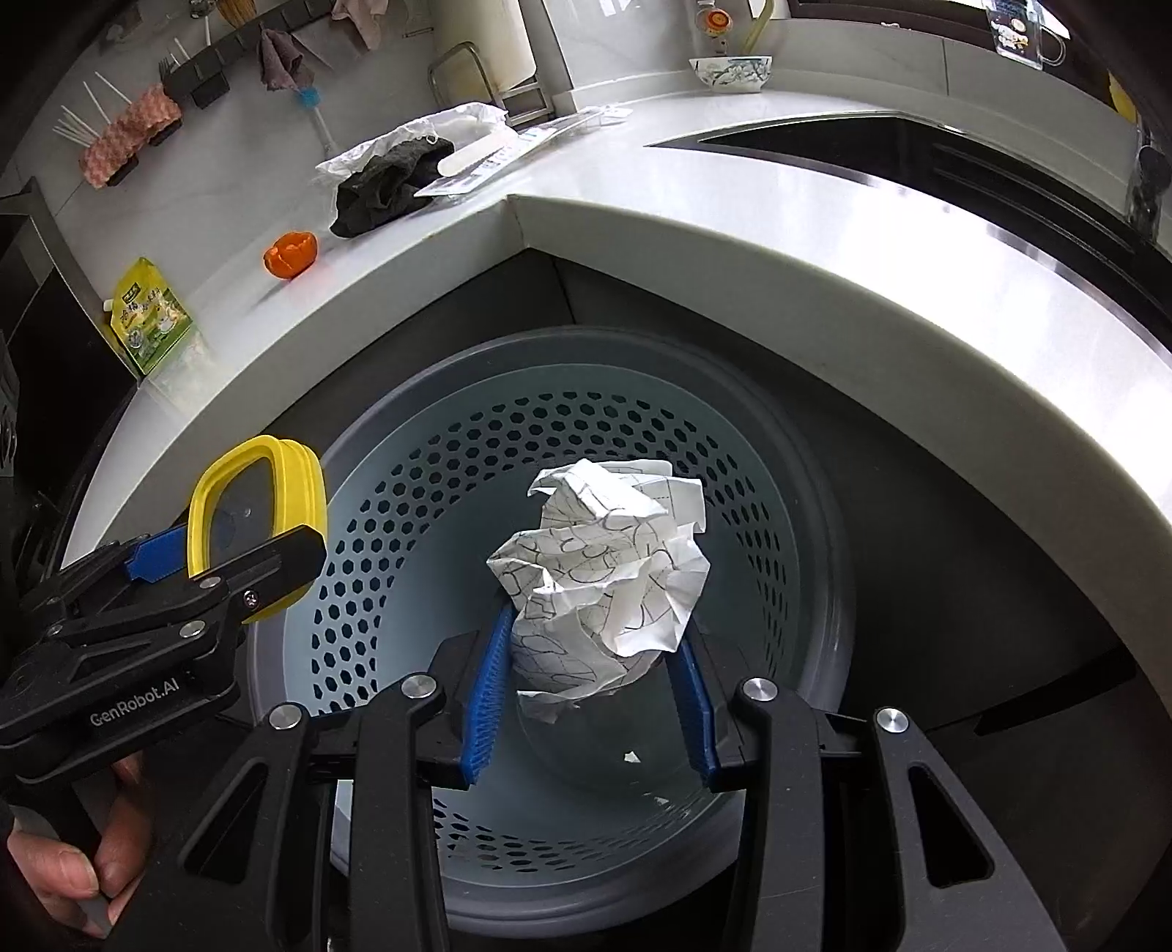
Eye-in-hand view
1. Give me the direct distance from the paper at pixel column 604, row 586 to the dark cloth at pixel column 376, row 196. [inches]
12.0 in
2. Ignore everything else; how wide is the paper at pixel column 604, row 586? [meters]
0.045 m
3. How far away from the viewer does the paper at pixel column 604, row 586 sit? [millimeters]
97 mm
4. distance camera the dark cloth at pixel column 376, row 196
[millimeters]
233 mm
